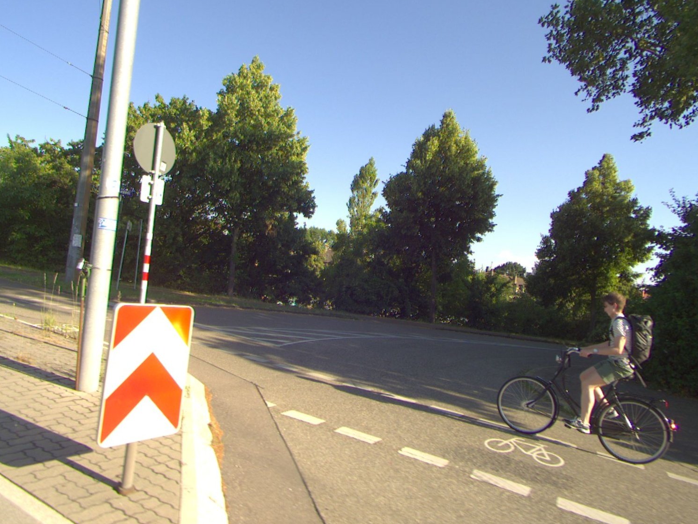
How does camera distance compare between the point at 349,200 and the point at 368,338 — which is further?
the point at 349,200

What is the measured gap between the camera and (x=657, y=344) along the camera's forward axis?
212 inches

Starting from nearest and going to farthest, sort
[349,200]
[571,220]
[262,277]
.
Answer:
1. [571,220]
2. [262,277]
3. [349,200]

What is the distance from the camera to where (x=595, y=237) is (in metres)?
30.2

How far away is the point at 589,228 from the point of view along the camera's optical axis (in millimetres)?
30342

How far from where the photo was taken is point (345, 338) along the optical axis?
13.9 metres

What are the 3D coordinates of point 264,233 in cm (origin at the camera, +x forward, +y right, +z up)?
(2769, -508, 166)

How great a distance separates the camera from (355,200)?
40203 mm

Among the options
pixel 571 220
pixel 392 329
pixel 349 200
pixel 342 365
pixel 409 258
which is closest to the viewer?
pixel 342 365

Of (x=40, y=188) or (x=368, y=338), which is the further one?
(x=40, y=188)

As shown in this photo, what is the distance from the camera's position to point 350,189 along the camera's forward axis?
40728 mm

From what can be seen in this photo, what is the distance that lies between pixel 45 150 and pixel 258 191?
51.7ft

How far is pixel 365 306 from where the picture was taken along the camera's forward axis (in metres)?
26.6

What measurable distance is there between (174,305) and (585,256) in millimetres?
25658

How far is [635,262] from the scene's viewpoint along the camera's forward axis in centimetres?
3259

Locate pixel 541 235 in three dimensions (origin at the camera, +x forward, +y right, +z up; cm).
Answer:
(3406, 1373, 180)

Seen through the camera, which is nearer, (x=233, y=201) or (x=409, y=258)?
(x=233, y=201)

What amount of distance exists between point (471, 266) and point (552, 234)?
5.56m

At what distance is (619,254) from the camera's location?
32.2m

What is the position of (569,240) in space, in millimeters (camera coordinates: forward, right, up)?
(31762, 14637, 1346)

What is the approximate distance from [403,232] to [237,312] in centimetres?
1167

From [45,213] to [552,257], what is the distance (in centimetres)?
3153

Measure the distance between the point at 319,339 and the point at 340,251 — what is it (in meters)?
20.9
